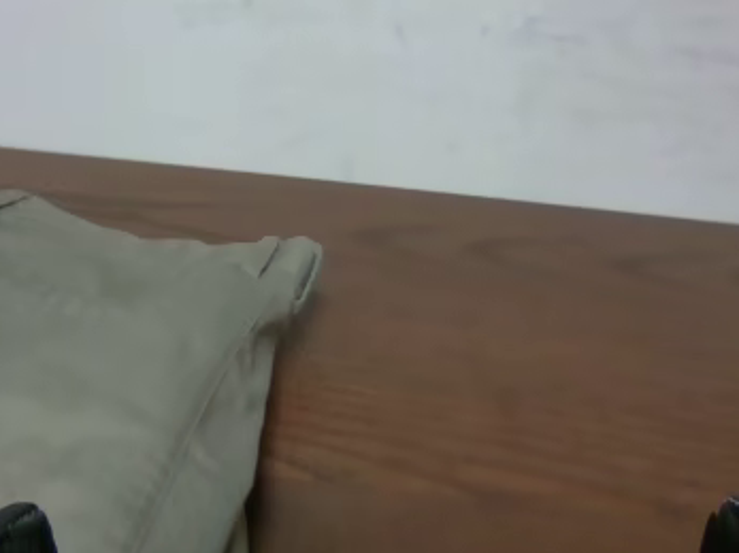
The camera's distance to the white wall located at (550,37) comes out to 55 cm.
Relative to the camera, the surface at (182,324) sits at a depth of 30 cm.
From the camera, the surface at (688,194) is more distant than the surface at (111,383) by 34 cm.
